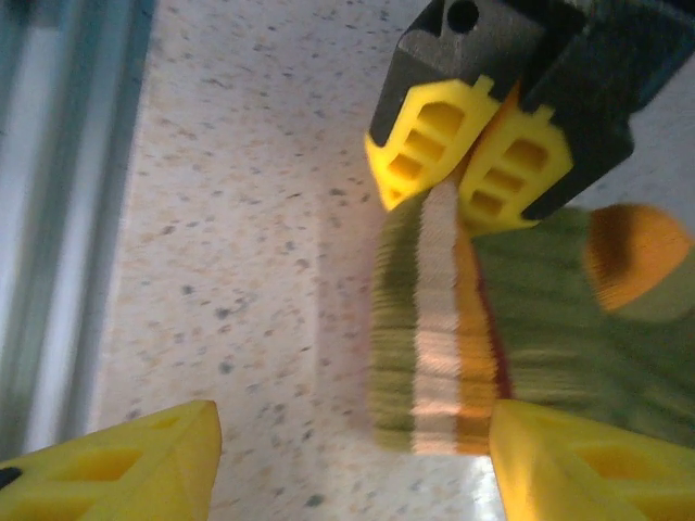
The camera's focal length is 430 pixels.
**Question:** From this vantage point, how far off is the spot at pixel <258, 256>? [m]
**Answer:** 0.140 metres

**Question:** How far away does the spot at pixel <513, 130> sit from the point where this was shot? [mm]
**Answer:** 94 millimetres

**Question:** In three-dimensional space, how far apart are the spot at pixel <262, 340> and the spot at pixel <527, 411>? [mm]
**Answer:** 81 millimetres

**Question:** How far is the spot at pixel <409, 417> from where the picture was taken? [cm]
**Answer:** 11.4 centimetres

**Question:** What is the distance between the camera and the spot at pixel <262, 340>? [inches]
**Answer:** 5.3 inches

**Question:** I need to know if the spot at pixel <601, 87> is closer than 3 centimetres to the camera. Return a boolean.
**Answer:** false

